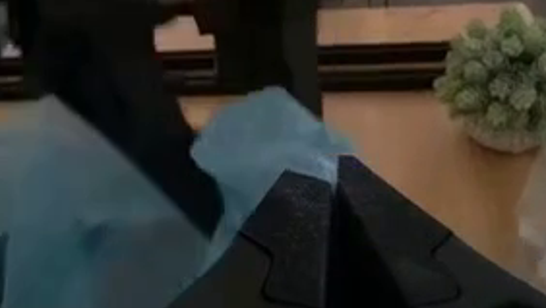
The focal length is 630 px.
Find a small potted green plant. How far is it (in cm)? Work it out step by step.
Position in the image: (515, 88)
Endpoints: (495, 26), (537, 145)
Size in the image = √((537 − 495)² + (145 − 26)²) = 126 px
True size ≈ 12.1 cm
Distance from the camera = focal length × true size / size in the image = 630 × 12.1 / 126 = 60.5 cm
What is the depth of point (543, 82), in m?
0.579
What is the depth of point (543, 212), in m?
0.540
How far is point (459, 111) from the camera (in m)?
0.610
